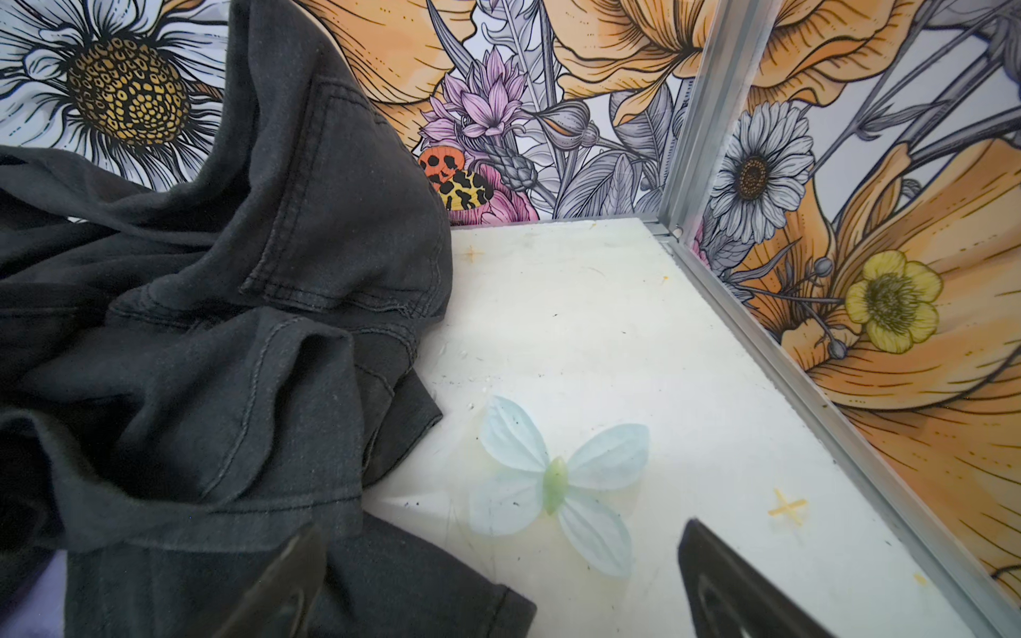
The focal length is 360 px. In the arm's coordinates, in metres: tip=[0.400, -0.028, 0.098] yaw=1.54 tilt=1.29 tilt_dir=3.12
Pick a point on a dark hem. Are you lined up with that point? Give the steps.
Dark hem: pixel (387, 585)
Spot straight below the gripper: (500, 610)
Gap right in the image ≈ -0.046 m
Gap up in the image ≈ 0.009 m
Image right, in the arm's axes = (cos(yaw), sin(yaw)) = (cos(1.54), sin(1.54)) = (0.031, 1.000)
Image up, in the arm's axes = (-sin(yaw), cos(yaw)) = (-1.000, 0.031)
Move = gap right × image right + gap up × image up = -0.046 × (0.031, 1.000) + 0.009 × (-1.000, 0.031) = (-0.010, -0.046) m
Goal = tip + move = (0.400, -0.028) + (-0.010, -0.046) = (0.390, -0.074) m
Length of the move = √((-0.010)² + (-0.046)²) = 0.047 m
Lined up (within 0.02 m)? 0.047 ≥ 0.02, so no
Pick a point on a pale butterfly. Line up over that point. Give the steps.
Pale butterfly: pixel (552, 480)
Spot straight below the gripper: (500, 610)
Gap right in the image ≈ 0.029 m
Gap up in the image ≈ 0.062 m
Image right, in the arm's axes = (cos(yaw), sin(yaw)) = (cos(1.54), sin(1.54)) = (0.031, 1.000)
Image up, in the arm's axes = (-sin(yaw), cos(yaw)) = (-1.000, 0.031)
Move = gap right × image right + gap up × image up = 0.029 × (0.031, 1.000) + 0.062 × (-1.000, 0.031) = (-0.061, 0.031) m
Goal = tip + move = (0.400, -0.028) + (-0.061, 0.031) = (0.339, 0.003) m
Length of the move = √((-0.061)² + 0.031²) = 0.068 m
Lined up to begin with (within 0.02 m)? 0.068 ≥ 0.02, so no
